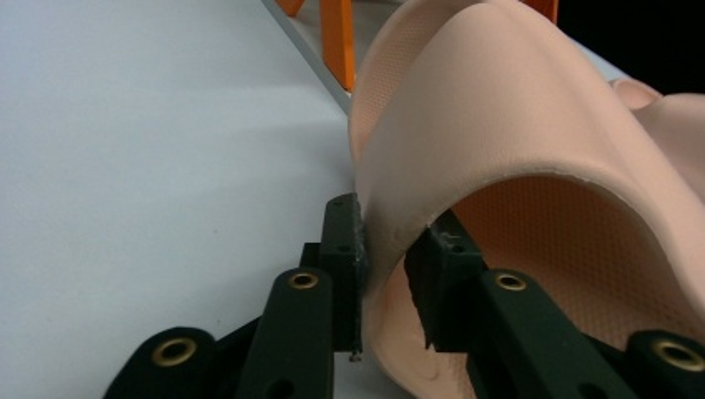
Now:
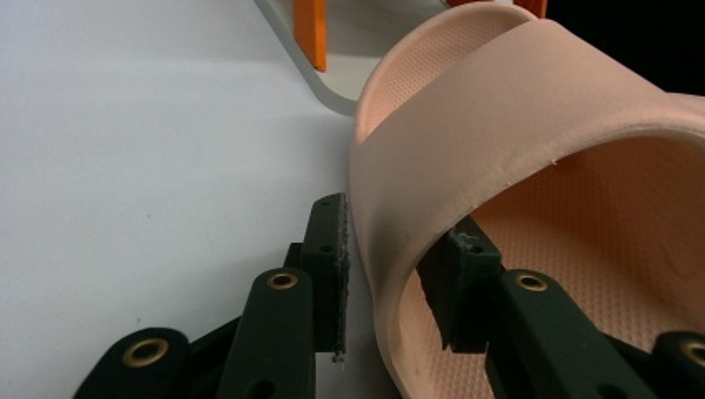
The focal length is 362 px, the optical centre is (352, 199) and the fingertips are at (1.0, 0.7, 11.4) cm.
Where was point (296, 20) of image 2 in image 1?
[325, 46]
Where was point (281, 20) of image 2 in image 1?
[311, 47]
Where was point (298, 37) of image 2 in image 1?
[328, 62]
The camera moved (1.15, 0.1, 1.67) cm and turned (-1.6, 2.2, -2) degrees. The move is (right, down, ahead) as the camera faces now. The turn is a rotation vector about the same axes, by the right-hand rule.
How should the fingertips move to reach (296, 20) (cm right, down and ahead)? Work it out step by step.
In image 1: (325, 46)
Lens distortion: small
Without the rotation = (325, 46) rotated by (1.6, -2.2, 2) degrees = (316, 32)
Disparity in x = 316 - 296 = 20 px
Pixels from centre = 316 - 352 = -36 px
Depth = (focal length × move right - pixels from centre × move ahead) / disparity = (362 × 1.15 - (-36) × 1.67) / 20 = (416.3 - (-60.12)) / 20 = 476.42 / 20 = 23.8 cm
Right of the camera = (x - centre x) × depth / focal length = (296 - 352) × 23.8 / 362 = -3.7 cm
Down from the camera = (y - centre y) × depth / focal length = (20 - 199) × 23.8 / 362 = -11.8 cm
From the fingertips = (right, down, depth) - fingertips = (-3.7, -11.8, 23.8) - (1.0, 0.7, 11.4) = (-4.7, -12.5, 12.4) cm
Between the fingers? no
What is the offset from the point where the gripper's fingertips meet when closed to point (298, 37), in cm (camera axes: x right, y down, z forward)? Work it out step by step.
In image 1: (328, 62)
Lens distortion: small
Without the rotation = (328, 62) rotated by (1.6, -2.2, 2) degrees = (319, 49)
Disparity in x = 319 - 298 = 21 px
Pixels from centre = 319 - 352 = -33 px
Depth = (focal length × move right - pixels from centre × move ahead) / disparity = (362 × 1.15 - (-33) × 1.67) / 21 = (416.3 - (-55.11)) / 21 = 471.41 / 21 = 22.4 cm
Right of the camera = (x - centre x) × depth / focal length = (298 - 352) × 22.4 / 362 = -3.3 cm
Down from the camera = (y - centre y) × depth / focal length = (37 - 199) × 22.4 / 362 = -10.0 cm
From the fingertips = (right, down, depth) - fingertips = (-3.3, -10.0, 22.4) - (1.0, 0.7, 11.4) = (-4.3, -10.7, 11.0) cm
Between the fingers? no
